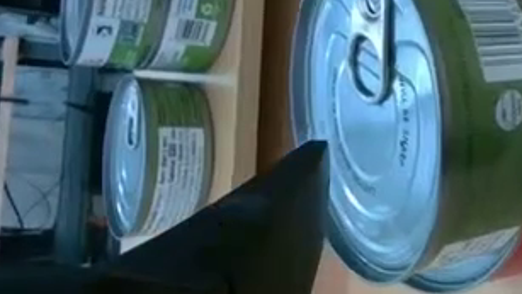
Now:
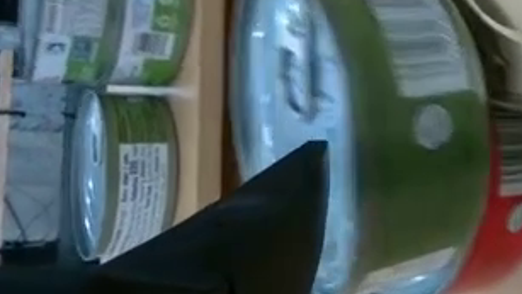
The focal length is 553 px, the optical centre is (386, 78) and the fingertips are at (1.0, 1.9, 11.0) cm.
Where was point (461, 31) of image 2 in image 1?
out of view
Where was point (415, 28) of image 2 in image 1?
[494, 17]
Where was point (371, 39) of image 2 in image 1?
[456, 27]
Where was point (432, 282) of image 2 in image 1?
[490, 262]
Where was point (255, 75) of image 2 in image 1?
[320, 60]
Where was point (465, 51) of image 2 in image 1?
out of view
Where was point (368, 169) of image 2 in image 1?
[451, 146]
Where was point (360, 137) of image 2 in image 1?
[445, 116]
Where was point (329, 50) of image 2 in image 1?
[412, 35]
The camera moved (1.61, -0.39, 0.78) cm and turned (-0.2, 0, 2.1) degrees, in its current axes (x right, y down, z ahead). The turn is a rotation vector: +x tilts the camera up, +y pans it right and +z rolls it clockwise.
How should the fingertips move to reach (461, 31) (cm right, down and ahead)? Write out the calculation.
Match in image 1: out of view, so can't triangulate
Estimated depth ≈ 11.3 cm
Right of the camera = (x - centre x) * depth / focal length = (461 - 386) * 11.3 / 553 = 1.5 cm
Down from the camera = (y - centre y) * depth / focal length = (31 - 78) * 11.3 / 553 = -1.0 cm
Offset = (right, down, depth) - fingertips = (1.5, -1.0, 11.3) - (1.0, 1.9, 11.0) = (0.5, -2.9, 0.3) cm
If I closed now, would that point be between the fingertips? no
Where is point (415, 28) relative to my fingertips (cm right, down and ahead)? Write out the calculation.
Match in image 1: (494, 17)
Lens distortion: small
Without the rotation = (494, 17) rotated by (0.2, 0, -2.1) degrees = (492, 11)
Shift in x = 492 - 415 = 77 px
Pixels from centre = 492 - 386 = 106 px
Depth = (focal length * move right - pixels from centre * move ahead) / shift = (553 * 1.61 - 106 * 0.78) / 77 = (890.33 - 82.68) / 77 = 807.65 / 77 = 10.5 cm
Right of the camera = (x - centre x) * depth / focal length = (415 - 386) * 10.5 / 553 = 0.6 cm
Down from the camera = (y - centre y) * depth / focal length = (28 - 78) * 10.5 / 553 = -0.9 cm
Offset = (right, down, depth) - fingertips = (0.6, -0.9, 10.5) - (1.0, 1.9, 11.0) = (-0.4, -2.8, -0.5) cm
If I closed now, would that point be between the fingertips? no
